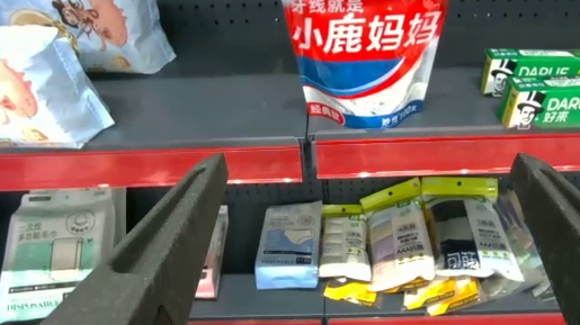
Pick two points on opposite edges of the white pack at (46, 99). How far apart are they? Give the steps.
Real span: about 11.9 cm
Endpoints: (46, 27), (46, 146)
Span in pixels = 146 - 27 = 119 px
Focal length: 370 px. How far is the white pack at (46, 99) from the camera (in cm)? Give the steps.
Distance = focal length * real span / span in pixels = 370 * 11.9 / 119 = 37.0 cm
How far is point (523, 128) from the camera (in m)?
0.38
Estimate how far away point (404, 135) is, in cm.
37.1
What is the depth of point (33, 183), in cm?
40.1
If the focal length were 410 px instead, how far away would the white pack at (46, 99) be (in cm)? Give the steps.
Distance = focal length * real span / span in pixels = 410 * 11.9 / 119 = 41.0 cm
